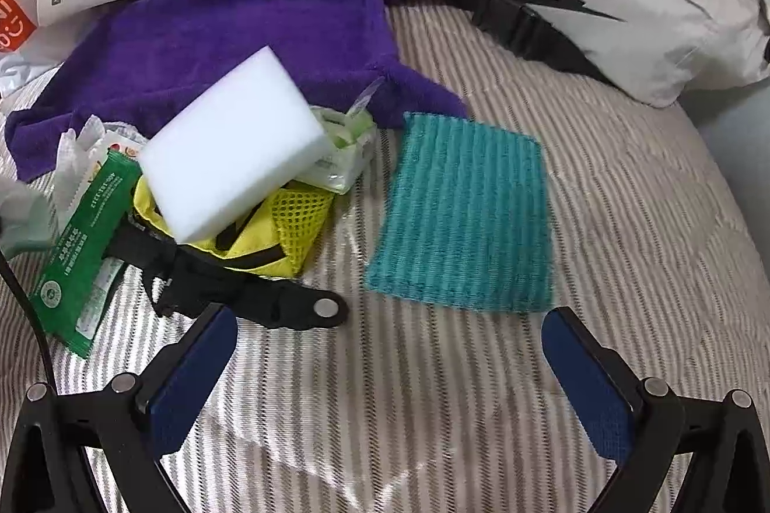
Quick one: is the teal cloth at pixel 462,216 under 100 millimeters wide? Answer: yes
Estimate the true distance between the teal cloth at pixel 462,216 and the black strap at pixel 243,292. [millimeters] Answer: 113 millimeters
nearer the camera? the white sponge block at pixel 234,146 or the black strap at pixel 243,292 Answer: the white sponge block
